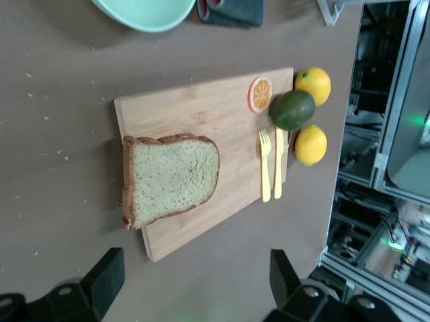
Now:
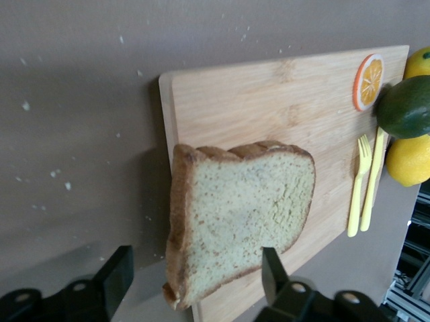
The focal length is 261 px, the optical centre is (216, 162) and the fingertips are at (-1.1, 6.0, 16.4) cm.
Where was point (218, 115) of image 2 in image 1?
[149, 119]
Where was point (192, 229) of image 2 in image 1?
[135, 181]
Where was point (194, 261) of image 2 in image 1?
[138, 201]
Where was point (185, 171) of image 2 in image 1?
[128, 149]
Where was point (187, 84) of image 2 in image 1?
[129, 103]
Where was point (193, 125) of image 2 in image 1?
[134, 125]
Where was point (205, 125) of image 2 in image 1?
[142, 125]
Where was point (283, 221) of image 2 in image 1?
[198, 183]
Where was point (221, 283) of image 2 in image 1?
[157, 217]
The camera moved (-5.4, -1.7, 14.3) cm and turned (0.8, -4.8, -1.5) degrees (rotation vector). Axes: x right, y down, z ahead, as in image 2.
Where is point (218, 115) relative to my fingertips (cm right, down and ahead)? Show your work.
Match in image 1: (149, 119)
Lens distortion: small
Corrected for the turn = (149, 119) rotated by (-0.8, 4.8, 1.5) degrees = (173, 122)
Shift in x = 173 - 218 = -45 px
Pixels from centre = 173 - 216 = -43 px
Depth = (focal length · move right - pixels from centre · move ahead) / shift = (261 · (-5.4) - (-43) · 14.3) / (-45) = (-1409.4 - (-614.9)) / (-45) = -794.5 / (-45) = 17.7 cm
Right of the camera = (x - centre x) · depth / focal length = (218 - 216) · 17.7 / 261 = 0.1 cm
Down from the camera = (y - centre y) · depth / focal length = (115 - 162) · 17.7 / 261 = -3.2 cm
From the fingertips = (right, down, depth) - fingertips = (0.1, -3.2, 17.7) - (-1.1, 6.0, 16.4) = (1.2, -9.2, 1.3) cm
Between the fingers? no
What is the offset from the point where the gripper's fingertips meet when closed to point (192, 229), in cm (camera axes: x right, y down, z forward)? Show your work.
Match in image 1: (135, 181)
Lens distortion: small
Corrected for the turn = (135, 181) rotated by (-0.8, 4.8, 1.5) degrees = (158, 182)
Shift in y = 182 - 229 = -47 px
Pixels from centre = 182 - 162 = 20 px
Depth = (focal length · move down - pixels from centre · move ahead) / shift = (261 · (-1.7) - 20 · 14.3) / (-47) = (-443.7 - 286) / (-47) = -729.7 / (-47) = 15.5 cm
Right of the camera = (x - centre x) · depth / focal length = (192 - 216) · 15.5 / 261 = -1.4 cm
Down from the camera = (y - centre y) · depth / focal length = (229 - 162) · 15.5 / 261 = 4.0 cm
From the fingertips = (right, down, depth) - fingertips = (-1.4, 4.0, 15.5) - (-1.1, 6.0, 16.4) = (-0.3, -2.0, -0.9) cm
Between the fingers? no
